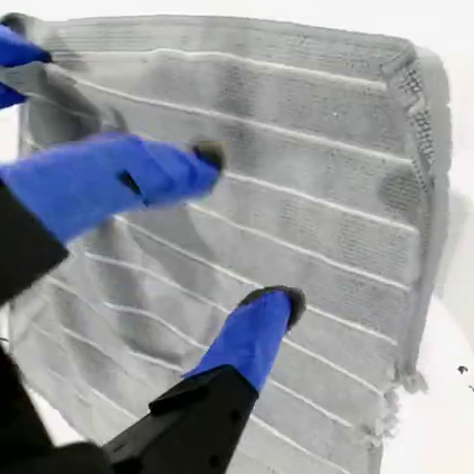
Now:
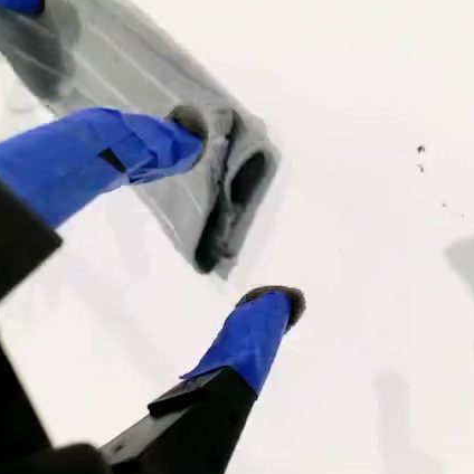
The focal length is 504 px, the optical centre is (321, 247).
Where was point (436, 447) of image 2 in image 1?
out of view
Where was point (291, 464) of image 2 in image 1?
out of view
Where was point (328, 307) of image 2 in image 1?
out of view
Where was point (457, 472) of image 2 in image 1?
out of view
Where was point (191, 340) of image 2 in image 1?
out of view
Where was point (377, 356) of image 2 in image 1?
out of view
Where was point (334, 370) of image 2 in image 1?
out of view
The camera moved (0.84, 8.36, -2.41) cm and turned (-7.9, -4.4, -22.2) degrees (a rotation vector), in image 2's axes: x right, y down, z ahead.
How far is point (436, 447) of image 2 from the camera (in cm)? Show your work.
In image 1: out of view, so can't triangulate
Depth ≈ 23.0 cm
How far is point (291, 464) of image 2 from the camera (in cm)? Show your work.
In image 1: out of view, so can't triangulate
Depth ≈ 29.2 cm
